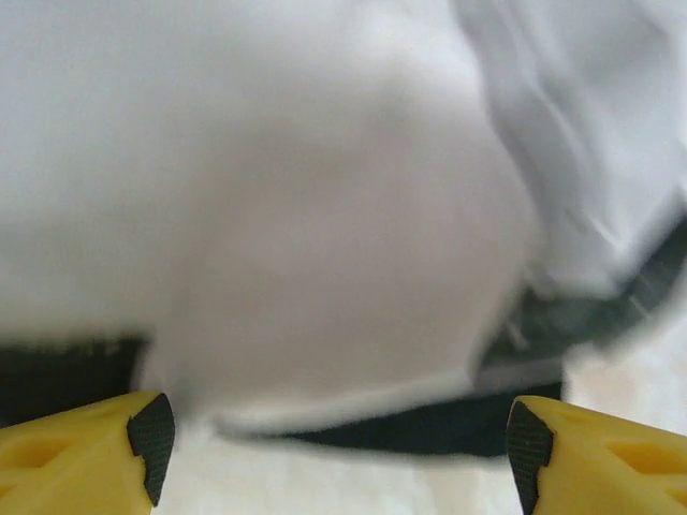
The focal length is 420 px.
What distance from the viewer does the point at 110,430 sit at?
0.250 feet

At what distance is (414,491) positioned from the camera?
0.170m

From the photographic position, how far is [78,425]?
0.077 meters

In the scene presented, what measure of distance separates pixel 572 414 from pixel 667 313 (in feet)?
0.625

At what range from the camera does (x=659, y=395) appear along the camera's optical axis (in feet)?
0.709

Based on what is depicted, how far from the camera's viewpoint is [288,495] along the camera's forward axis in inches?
6.05

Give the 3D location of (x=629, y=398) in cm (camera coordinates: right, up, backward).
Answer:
(14.7, -6.9, -20.9)

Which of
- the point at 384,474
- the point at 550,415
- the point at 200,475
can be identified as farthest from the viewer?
the point at 384,474

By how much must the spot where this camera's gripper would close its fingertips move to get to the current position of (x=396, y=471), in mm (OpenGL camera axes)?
(23, -50, -74)

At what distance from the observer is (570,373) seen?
198 millimetres

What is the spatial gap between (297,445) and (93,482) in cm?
9.6

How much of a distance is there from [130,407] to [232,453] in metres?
0.076

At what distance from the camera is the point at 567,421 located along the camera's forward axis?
0.077m

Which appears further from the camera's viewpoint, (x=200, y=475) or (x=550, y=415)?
(x=200, y=475)

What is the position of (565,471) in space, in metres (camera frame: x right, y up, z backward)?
(0.040, -0.037, -0.073)

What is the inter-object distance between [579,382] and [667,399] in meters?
0.061

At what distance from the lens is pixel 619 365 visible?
20.8 cm

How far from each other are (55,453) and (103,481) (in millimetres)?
10

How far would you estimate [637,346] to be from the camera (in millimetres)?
213

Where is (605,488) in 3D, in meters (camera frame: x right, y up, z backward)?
(0.040, -0.034, -0.062)

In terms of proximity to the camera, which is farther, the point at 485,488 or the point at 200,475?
the point at 485,488

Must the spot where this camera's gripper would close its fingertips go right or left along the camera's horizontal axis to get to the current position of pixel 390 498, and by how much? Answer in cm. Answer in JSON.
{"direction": "right", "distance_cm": 2.1}

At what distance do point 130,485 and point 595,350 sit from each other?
0.206m

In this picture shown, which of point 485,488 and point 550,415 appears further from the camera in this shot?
point 485,488

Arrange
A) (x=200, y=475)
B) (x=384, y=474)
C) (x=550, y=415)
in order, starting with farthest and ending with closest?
(x=384, y=474)
(x=200, y=475)
(x=550, y=415)

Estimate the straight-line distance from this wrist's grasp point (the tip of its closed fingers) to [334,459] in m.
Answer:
0.077
